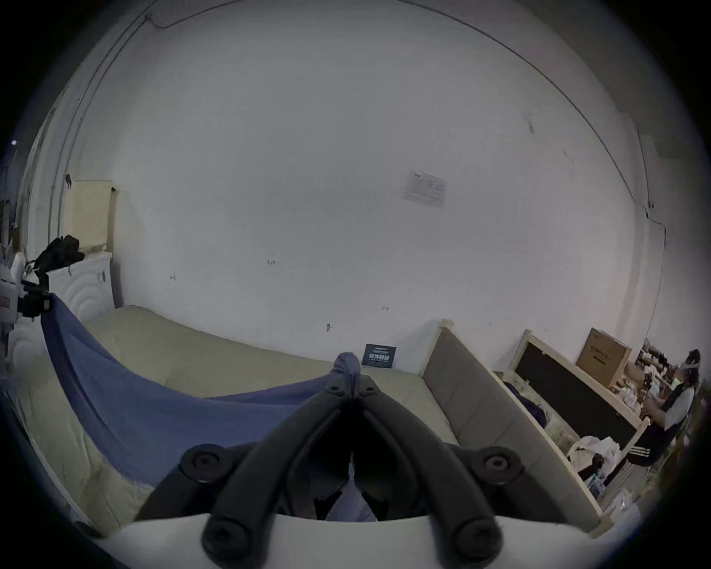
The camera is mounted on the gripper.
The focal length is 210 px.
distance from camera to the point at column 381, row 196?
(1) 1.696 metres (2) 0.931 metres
2
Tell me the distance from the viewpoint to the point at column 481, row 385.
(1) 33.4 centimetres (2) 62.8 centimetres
2
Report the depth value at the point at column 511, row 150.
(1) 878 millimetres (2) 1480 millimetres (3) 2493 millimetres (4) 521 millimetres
1
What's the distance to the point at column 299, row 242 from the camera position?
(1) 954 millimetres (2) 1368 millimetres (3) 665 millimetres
1
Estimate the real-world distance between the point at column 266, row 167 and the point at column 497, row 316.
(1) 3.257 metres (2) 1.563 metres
2
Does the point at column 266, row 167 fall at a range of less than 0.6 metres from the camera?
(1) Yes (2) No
2
